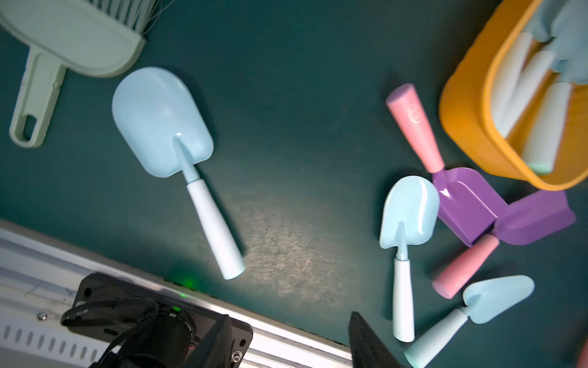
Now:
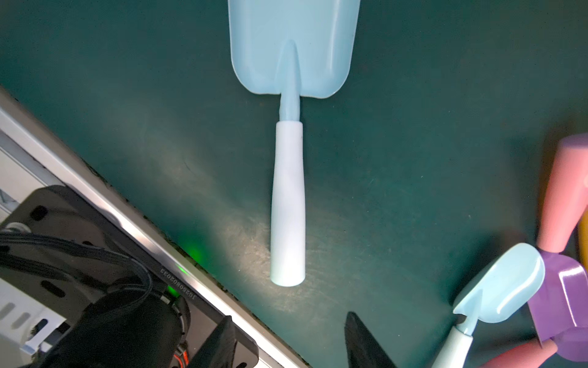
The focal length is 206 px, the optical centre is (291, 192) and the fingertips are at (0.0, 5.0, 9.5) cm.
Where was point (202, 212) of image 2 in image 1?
[177, 255]
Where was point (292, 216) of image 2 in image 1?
[216, 234]
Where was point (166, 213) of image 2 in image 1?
[157, 264]
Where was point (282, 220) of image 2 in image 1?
[213, 240]
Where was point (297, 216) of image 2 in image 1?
[219, 233]
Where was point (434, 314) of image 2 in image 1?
[378, 255]
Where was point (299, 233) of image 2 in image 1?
[224, 242]
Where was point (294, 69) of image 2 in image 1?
[182, 152]
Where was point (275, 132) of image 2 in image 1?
[188, 192]
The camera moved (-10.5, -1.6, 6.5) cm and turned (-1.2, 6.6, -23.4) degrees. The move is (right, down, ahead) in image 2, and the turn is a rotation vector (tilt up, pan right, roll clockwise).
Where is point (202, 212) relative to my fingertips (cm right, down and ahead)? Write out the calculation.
Same point in image 1: (177, 255)
Lens distortion: small
Corrected for the turn = (177, 255) rotated by (1.2, -6.6, 23.4) degrees = (128, 196)
Disparity in x = 128 − 202 = -74 px
Pixels from centre = 128 − 291 = -163 px
Depth = (focal length × move right − pixels from centre × move ahead) / disparity = (206 × (-10.5) − (-163) × 6.5) / (-74) = (-2163 − (-1059.5)) / (-74) = -1103.5 / (-74) = 14.9 cm
Right of the camera ≈ -6.4 cm
Down from the camera ≈ 1.3 cm
From the fingertips = (right, down, depth) − fingertips = (-6.4, 1.3, 14.9) − (0.0, 5.0, 9.5) = (-6.4, -3.7, 5.4) cm
Is that point where the fingertips would close? no
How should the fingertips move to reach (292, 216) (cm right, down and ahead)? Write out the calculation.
Same point in image 1: (216, 234)
Lens distortion: small
Corrected for the turn = (216, 234) rotated by (1.2, -6.6, 23.4) degrees = (178, 192)
Disparity in x = 178 − 292 = -114 px
Pixels from centre = 178 − 291 = -113 px
Depth = (focal length × move right − pixels from centre × move ahead) / disparity = (206 × (-10.5) − (-113) × 6.5) / (-114) = (-2163 − (-734.5)) / (-114) = -1428.5 / (-114) = 12.5 cm
Right of the camera ≈ 0.1 cm
Down from the camera ≈ 1.3 cm
From the fingertips = (right, down, depth) − fingertips = (0.1, 1.3, 12.5) − (0.0, 5.0, 9.5) = (0.1, -3.7, 3.0) cm
Is that point where the fingertips would close? no
